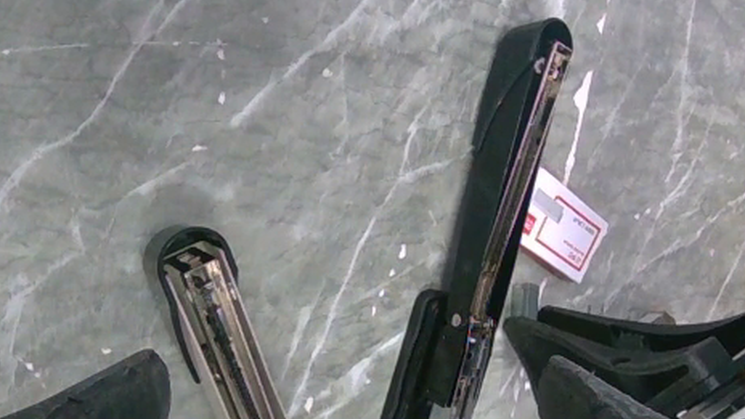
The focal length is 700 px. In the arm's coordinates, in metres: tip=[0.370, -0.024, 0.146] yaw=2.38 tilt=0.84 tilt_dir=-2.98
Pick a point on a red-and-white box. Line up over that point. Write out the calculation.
Red-and-white box: pixel (562, 227)
Spot straight below the gripper: (177, 260)
Gap right in the image ≈ 0.211 m
Gap up in the image ≈ -0.009 m (measured in the arm's xy plane; from this camera angle, the point appears above the landing spot)
Image right, in the arm's axes = (cos(yaw), sin(yaw)) = (cos(2.38), sin(2.38)) = (-0.724, 0.690)
Image up, in the arm's axes = (-sin(yaw), cos(yaw)) = (-0.690, -0.724)
Move = gap right × image right + gap up × image up = 0.211 × (-0.724, 0.690) + (-0.009) × (-0.690, -0.724) = (-0.147, 0.152) m
Goal = tip + move = (0.370, -0.024) + (-0.147, 0.152) = (0.223, 0.128) m
Length of the move = √((-0.147)² + 0.152²) = 0.211 m
Lined up to begin with (within 0.02 m)? 0.211 ≥ 0.02, so no
